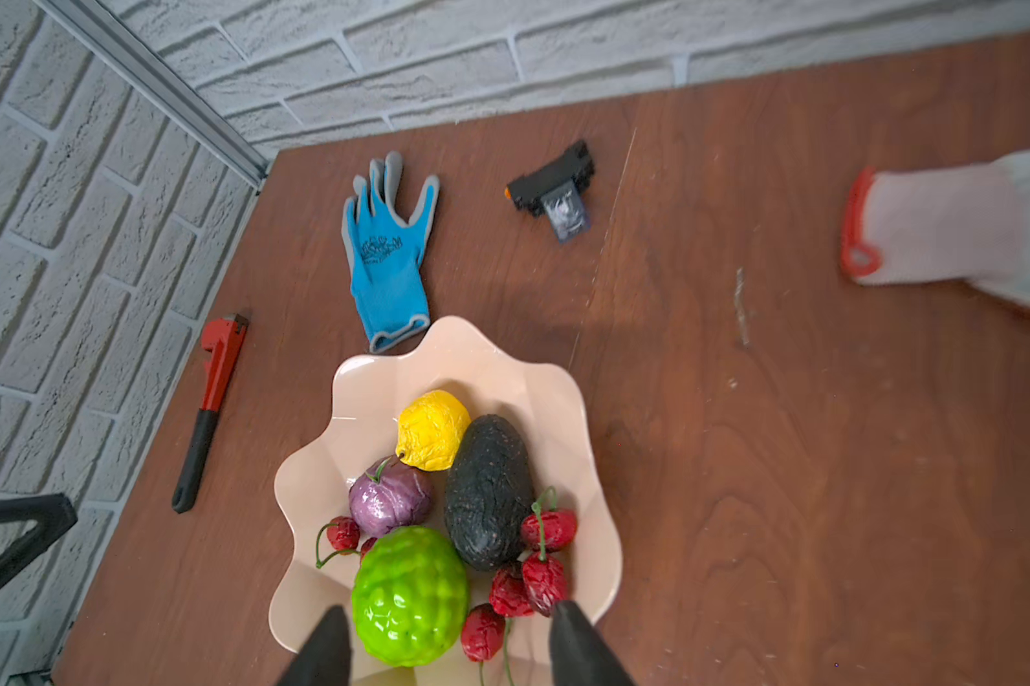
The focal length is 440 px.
Scanning upward from the bottom edge of the image, which of the avocado or the small fruit at [508, 593] do you hit first?
The small fruit.
Rejecting the object shown higher in the frame, which of the avocado or the small fruit at [508, 593] would be chosen?
The small fruit.
